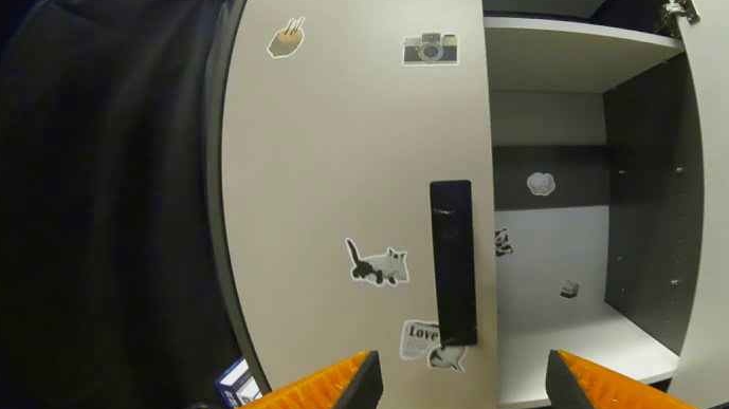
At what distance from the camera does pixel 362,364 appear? 0.135 m
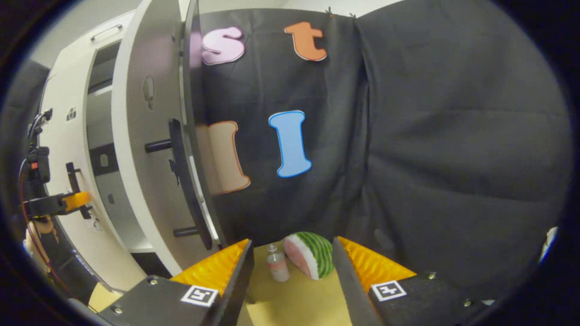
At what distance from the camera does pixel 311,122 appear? 0.787 m
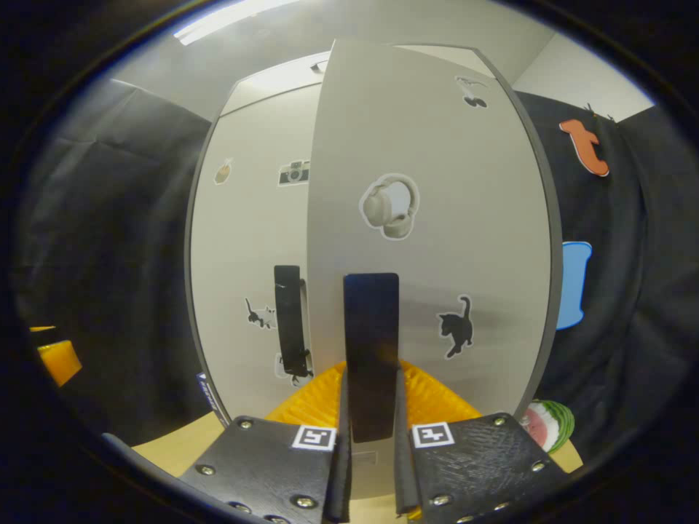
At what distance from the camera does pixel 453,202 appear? 0.152 m
